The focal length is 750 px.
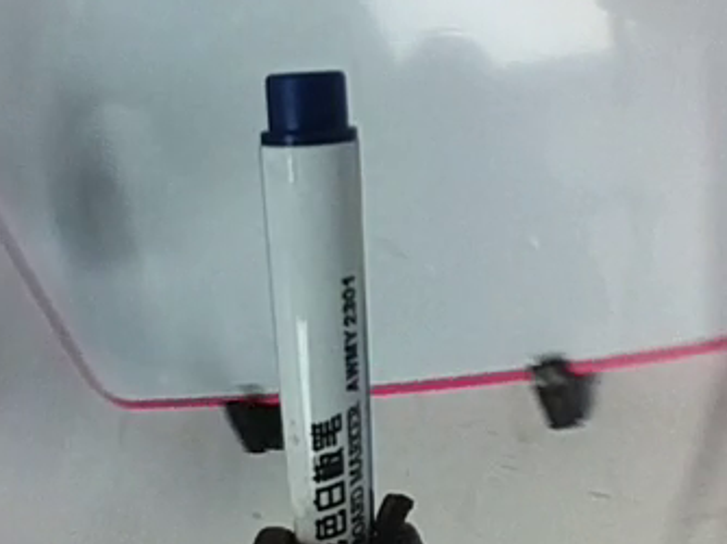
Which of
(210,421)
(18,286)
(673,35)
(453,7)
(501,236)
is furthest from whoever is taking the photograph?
(18,286)

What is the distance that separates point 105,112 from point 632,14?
0.753 ft

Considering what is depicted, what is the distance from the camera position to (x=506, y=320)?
290 millimetres

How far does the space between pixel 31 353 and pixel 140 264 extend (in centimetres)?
27.4

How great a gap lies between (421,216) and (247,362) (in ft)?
0.44

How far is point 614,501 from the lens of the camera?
28.3 centimetres

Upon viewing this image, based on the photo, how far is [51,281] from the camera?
1.327ft

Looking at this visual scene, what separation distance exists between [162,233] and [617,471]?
229 millimetres

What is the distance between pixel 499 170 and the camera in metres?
0.26

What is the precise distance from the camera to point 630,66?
0.22 metres

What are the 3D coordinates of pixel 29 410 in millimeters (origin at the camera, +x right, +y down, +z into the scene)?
(-260, 114, 544)

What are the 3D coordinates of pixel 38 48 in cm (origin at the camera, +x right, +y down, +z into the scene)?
(-15.3, -10.2, 31.8)

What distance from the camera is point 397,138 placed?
26.6 centimetres

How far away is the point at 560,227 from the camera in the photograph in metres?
0.26

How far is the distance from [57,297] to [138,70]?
0.554ft

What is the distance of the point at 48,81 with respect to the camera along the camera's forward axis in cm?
32.6

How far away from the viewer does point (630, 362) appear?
27.8 centimetres

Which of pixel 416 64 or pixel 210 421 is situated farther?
pixel 210 421

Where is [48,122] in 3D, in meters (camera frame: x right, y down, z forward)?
(-0.154, -0.071, 0.340)

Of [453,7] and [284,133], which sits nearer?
[284,133]

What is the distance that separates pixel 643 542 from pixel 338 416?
0.24m

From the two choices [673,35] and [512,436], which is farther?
[512,436]

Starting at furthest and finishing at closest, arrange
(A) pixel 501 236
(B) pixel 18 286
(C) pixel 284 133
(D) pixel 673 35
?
(B) pixel 18 286
(A) pixel 501 236
(D) pixel 673 35
(C) pixel 284 133
